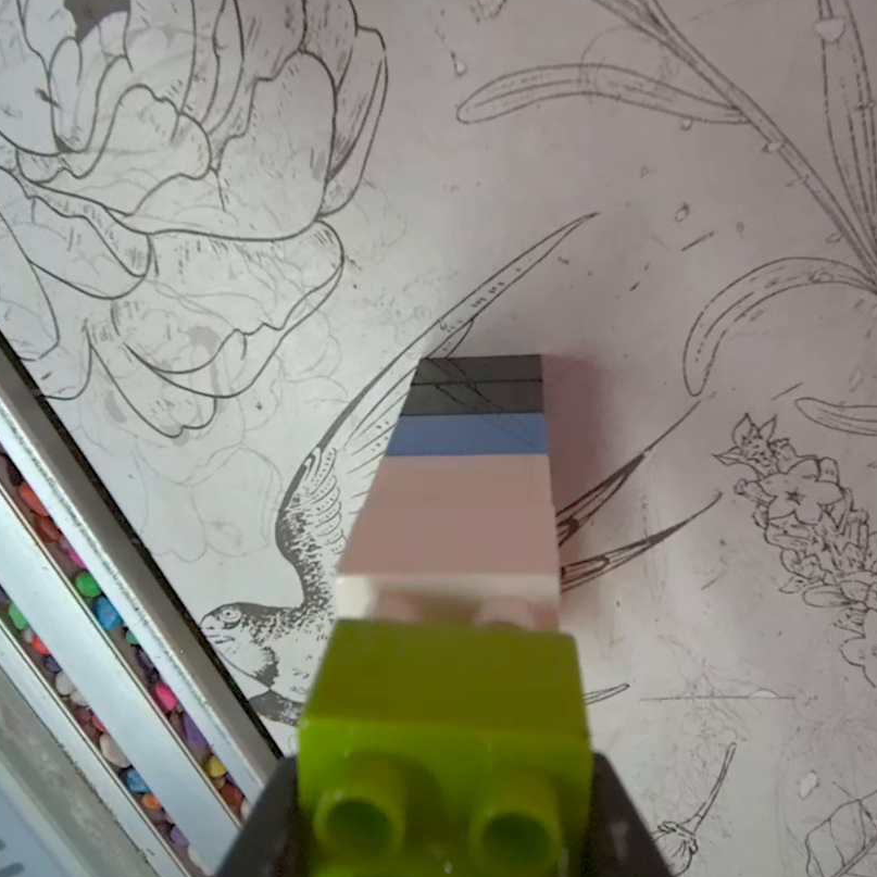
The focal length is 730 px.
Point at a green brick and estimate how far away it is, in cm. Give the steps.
Location: (447, 760)
Opposite edges: (299, 795), (585, 822)
Size in the image = √((585 - 299)² + (822 - 795)²) = 287 px
Actual size ≈ 2.9 cm
Distance = focal length · actual size / size in the image = 730 · 2.9 / 287 = 7.4 cm
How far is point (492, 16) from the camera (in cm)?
16.6
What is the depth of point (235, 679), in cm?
23.3
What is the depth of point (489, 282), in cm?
18.5
